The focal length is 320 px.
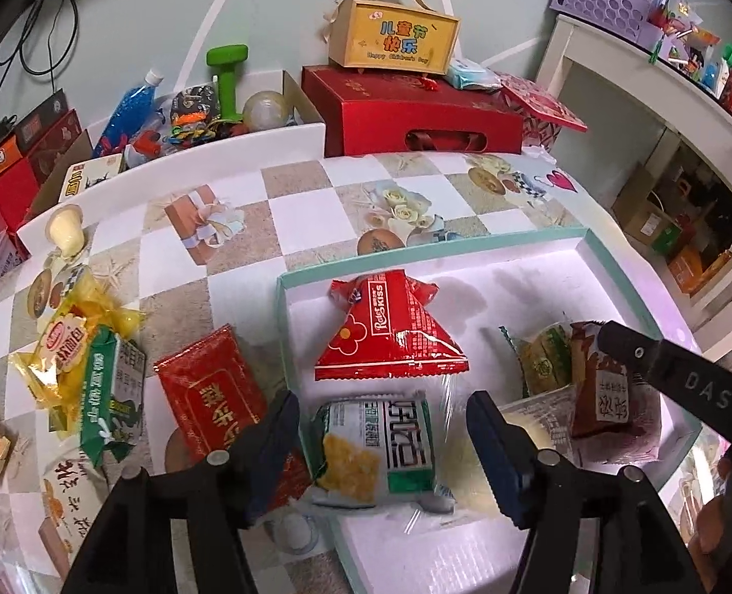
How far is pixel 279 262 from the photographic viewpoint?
0.760 feet

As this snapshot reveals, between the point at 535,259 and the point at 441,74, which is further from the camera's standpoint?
the point at 441,74

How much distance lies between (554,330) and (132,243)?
1.127 feet

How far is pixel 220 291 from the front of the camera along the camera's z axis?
212mm

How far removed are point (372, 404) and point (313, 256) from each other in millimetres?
129

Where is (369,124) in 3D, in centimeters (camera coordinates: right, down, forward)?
(0.3, -22.6, 36.8)

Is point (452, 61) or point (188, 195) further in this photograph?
point (452, 61)

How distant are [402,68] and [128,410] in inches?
23.67

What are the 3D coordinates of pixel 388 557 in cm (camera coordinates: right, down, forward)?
(1.0, 13.7, 12.3)

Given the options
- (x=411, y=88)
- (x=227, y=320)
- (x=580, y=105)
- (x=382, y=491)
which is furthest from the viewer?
(x=580, y=105)

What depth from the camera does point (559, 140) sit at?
0.867m

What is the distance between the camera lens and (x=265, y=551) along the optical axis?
0.119 meters

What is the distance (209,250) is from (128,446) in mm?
158

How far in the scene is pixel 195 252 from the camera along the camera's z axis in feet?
0.743

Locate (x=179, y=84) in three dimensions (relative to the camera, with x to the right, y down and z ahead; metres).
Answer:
(-0.343, -0.394, 0.400)

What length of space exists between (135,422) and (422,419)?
0.556 ft

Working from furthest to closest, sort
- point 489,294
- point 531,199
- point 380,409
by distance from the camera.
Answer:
point 531,199, point 489,294, point 380,409

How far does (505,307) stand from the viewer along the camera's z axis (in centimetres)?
22.2

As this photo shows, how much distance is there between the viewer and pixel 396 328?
0.152 m

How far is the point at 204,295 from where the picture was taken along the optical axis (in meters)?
0.209

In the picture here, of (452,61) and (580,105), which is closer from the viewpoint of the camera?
(452,61)

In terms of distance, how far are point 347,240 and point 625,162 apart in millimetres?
1619

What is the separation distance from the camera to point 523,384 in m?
0.181
